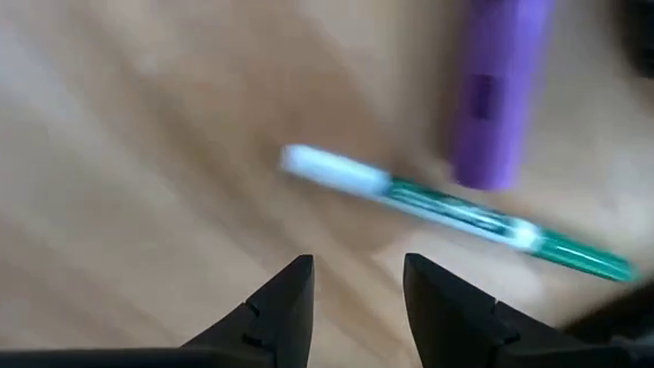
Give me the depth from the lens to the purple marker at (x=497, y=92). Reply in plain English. Along the camera's viewing axis, the purple marker at (x=497, y=92) is 3.9 inches out.
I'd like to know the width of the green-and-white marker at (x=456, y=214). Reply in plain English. The breadth of the green-and-white marker at (x=456, y=214) is about 0.4 inches.
